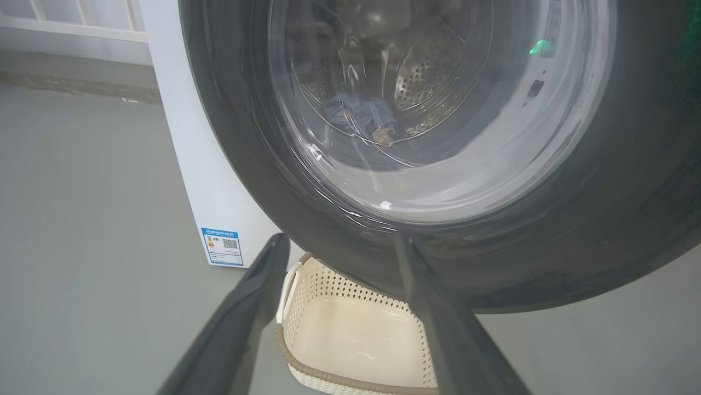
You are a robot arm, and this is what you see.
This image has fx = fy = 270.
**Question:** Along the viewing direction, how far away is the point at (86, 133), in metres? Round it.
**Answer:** Close to 0.85 metres.

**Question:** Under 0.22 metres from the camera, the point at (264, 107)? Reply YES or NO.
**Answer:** NO

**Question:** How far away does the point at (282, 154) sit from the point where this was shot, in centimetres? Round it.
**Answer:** 36 centimetres from the camera.

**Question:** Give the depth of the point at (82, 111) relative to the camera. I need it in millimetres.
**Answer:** About 927 millimetres from the camera.

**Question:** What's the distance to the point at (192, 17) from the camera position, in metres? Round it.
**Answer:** It's roughly 0.27 metres from the lens.

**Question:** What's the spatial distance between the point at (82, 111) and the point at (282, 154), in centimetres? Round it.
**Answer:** Roughly 108 centimetres in a straight line.

